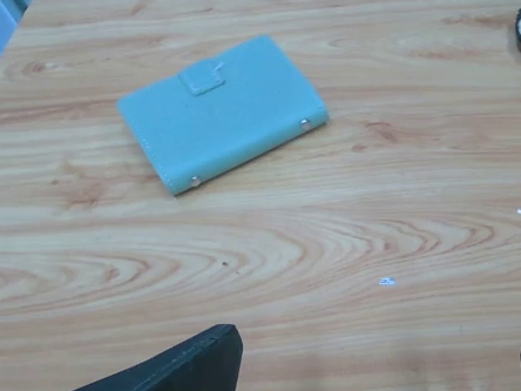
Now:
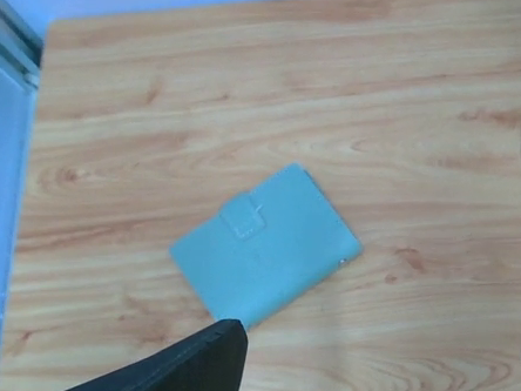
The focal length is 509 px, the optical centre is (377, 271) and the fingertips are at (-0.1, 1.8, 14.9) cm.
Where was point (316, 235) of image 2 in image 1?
[278, 96]
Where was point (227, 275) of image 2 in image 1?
[176, 129]
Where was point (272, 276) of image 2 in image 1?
[225, 135]
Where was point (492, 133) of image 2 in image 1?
[477, 32]
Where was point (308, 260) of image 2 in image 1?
[266, 120]
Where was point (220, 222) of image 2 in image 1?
[175, 79]
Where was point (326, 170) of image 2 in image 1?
[300, 62]
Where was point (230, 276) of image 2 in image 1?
[179, 131]
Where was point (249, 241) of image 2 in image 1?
[203, 96]
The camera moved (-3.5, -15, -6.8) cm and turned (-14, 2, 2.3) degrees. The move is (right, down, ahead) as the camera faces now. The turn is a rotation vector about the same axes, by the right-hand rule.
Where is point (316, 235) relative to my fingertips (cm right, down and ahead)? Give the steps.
Match in image 1: (278, 96)
Lens distortion: small
Corrected for the turn = (278, 96) rotated by (14, -2, -2.3) degrees = (235, -56)
Shift in y = -56 - 235 = -291 px
Pixels from centre = -56 - 271 = -327 px
Depth = (focal length * move down - pixels from centre * move ahead) / shift = (509 * (-15) - (-327) * (-6.8)) / (-291) = (-7635 - 2223.6) / (-291) = -9858.6 / (-291) = 33.9 cm
Right of the camera = (x - centre x) * depth / focal length = (316 - 377) * 33.9 / 509 = -4.1 cm
Down from the camera = (y - centre y) * depth / focal length = (235 - 271) * 33.9 / 509 = -2.4 cm
From the fingertips = (right, down, depth) - fingertips = (-4.1, -2.4, 33.9) - (-0.1, 1.8, 14.9) = (-4.0, -4.2, 19.0) cm
Between the fingers? no
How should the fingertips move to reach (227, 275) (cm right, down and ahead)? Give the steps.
Match in image 1: (176, 129)
Lens distortion: small
Corrected for the turn = (176, 129) rotated by (14, -2, -2.3) degrees = (123, -12)
Shift in y = -12 - 275 = -287 px
Pixels from centre = -12 - 271 = -283 px
Depth = (focal length * move down - pixels from centre * move ahead) / shift = (509 * (-15) - (-283) * (-6.8)) / (-287) = (-7635 - 1924.4) / (-287) = -9559.4 / (-287) = 33.3 cm
Right of the camera = (x - centre x) * depth / focal length = (227 - 377) * 33.3 / 509 = -9.8 cm
Down from the camera = (y - centre y) * depth / focal length = (275 - 271) * 33.3 / 509 = 0.3 cm
From the fingertips = (right, down, depth) - fingertips = (-9.8, 0.3, 33.3) - (-0.1, 1.8, 14.9) = (-9.7, -1.5, 18.4) cm
Between the fingers? no
